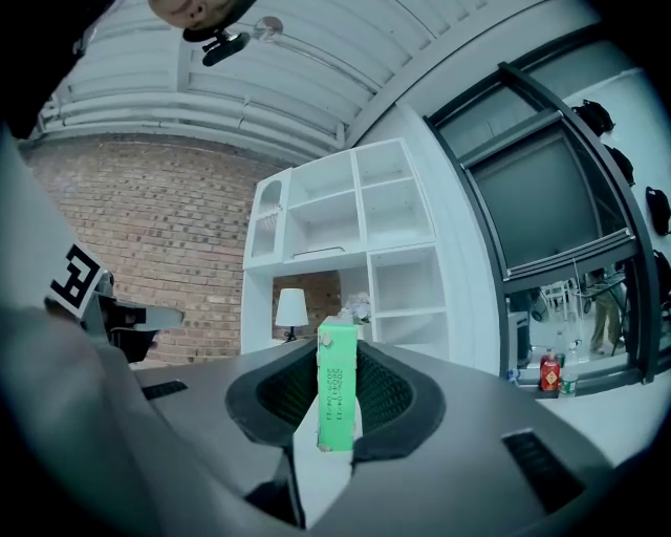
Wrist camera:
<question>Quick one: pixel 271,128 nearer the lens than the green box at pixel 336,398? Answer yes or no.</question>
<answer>No</answer>
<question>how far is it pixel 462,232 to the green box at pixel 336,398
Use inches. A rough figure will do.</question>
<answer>33 in</answer>
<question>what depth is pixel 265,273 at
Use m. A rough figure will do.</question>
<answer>0.96 m</answer>
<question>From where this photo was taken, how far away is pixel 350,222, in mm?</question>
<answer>952 mm</answer>
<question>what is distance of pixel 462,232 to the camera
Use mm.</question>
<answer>622 mm</answer>
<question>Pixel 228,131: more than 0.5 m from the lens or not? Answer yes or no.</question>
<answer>Yes</answer>
